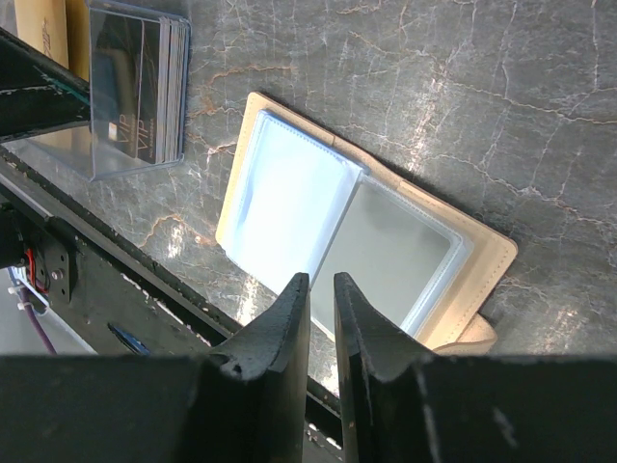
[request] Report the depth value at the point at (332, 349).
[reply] Somewhere near 25.0 centimetres.
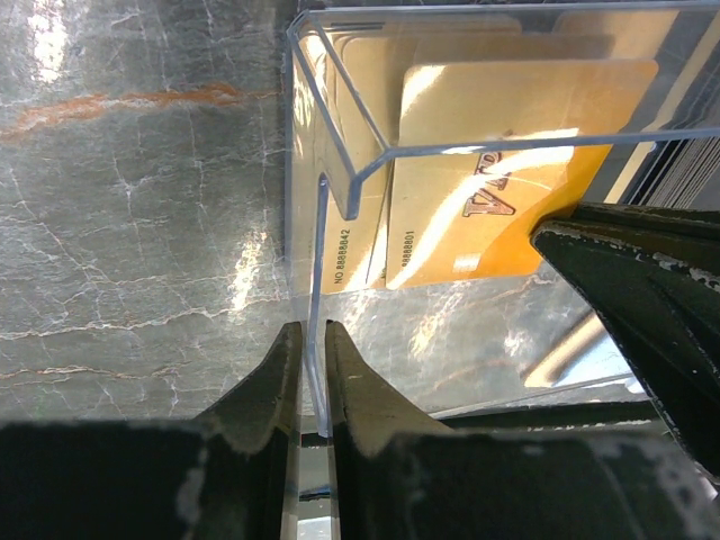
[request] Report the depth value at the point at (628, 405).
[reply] Somewhere near 38.6 centimetres.
